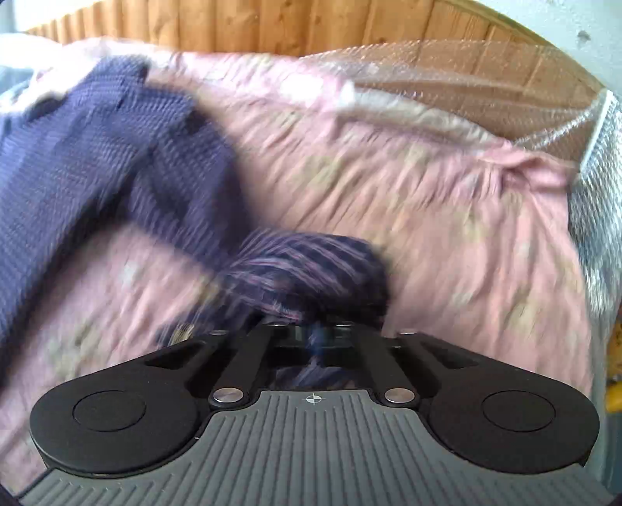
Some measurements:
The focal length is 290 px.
Looking at this photo, would you say the pink bedspread at 446,217 is nearer to the camera than the spot at pixel 182,303? Reply YES or NO.
NO
Give the 3D distance separating the spot at pixel 205,79 and the pink bedspread at 446,217. (Unit: cm) Roughly is fine.
41
For this image, determine the depth of the spot at pixel 402,344. (Unit: cm) Roughly is fine.
9
